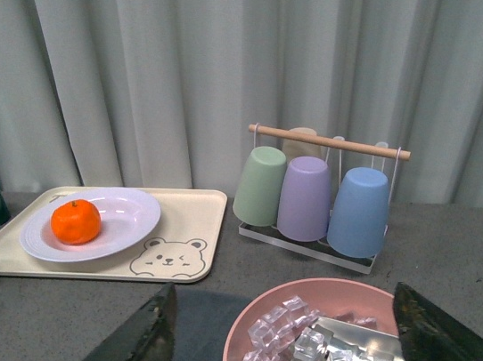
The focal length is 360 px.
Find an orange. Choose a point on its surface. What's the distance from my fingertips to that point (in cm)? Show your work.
Where the fingertips would meet: at (276, 291), depth ≈ 10.0 cm
Orange: at (75, 222), depth ≈ 56.3 cm
Ahead = object depth - fingertip depth = 56.3 - 10.0 = 46.3 cm
Right of the fingertips ≈ -28.5 cm
Down from the fingertips ≈ -0.5 cm
Total distance = √(ahead² + right² + down²) = √(46.3² + (-28.5)² + (-0.5)²) = 54.4 cm
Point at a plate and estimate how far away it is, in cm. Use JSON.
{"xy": [130, 212], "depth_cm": 67.7}
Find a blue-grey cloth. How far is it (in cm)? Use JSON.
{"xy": [208, 314], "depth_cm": 44.8}
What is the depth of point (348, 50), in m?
0.614
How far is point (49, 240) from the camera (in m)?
0.574
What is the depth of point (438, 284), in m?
0.514
